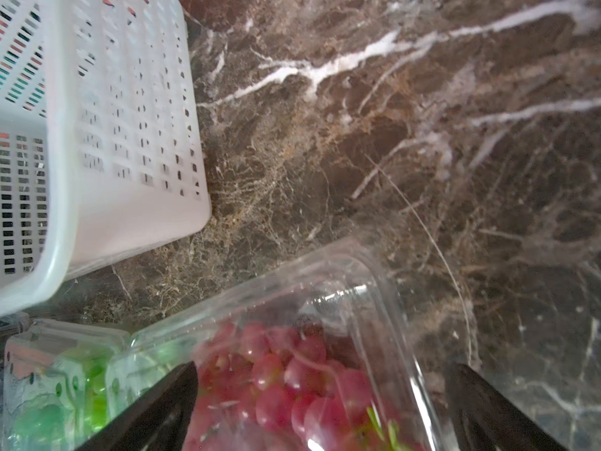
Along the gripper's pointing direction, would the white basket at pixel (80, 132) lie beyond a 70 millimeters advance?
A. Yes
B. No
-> B
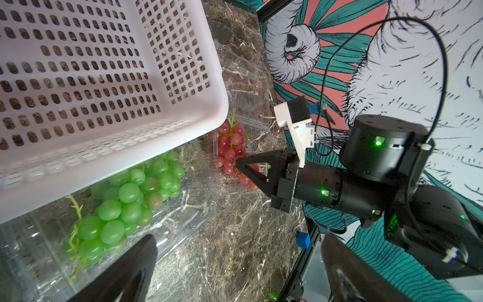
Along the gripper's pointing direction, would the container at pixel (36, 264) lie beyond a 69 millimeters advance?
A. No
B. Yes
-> A
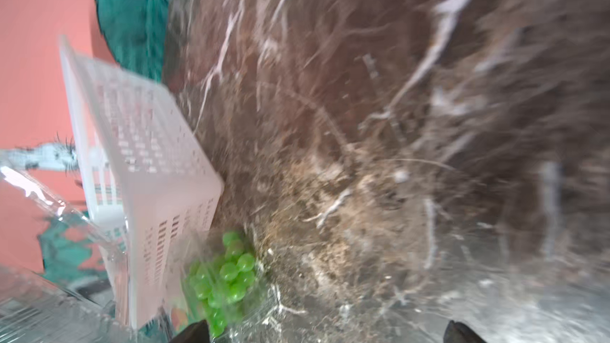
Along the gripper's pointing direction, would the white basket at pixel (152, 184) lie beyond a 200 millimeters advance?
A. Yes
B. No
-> B
